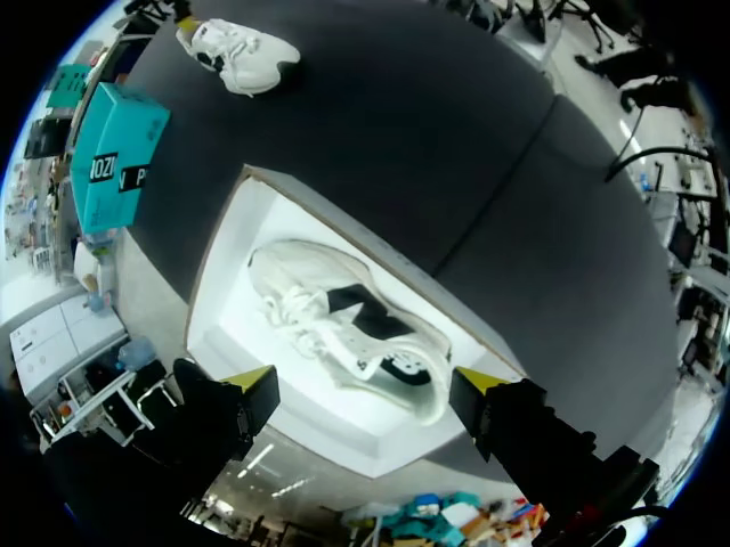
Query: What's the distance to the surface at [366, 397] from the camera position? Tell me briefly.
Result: 35.8 cm or so.
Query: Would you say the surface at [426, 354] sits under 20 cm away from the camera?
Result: no
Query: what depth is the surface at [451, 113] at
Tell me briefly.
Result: Approximately 23.9 cm.
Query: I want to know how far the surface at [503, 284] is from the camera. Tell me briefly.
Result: Roughly 28.5 cm.
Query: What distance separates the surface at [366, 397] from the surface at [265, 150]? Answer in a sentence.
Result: I get 40.6 cm.
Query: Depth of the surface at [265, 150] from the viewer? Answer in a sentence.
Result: Its depth is about 28.6 cm.
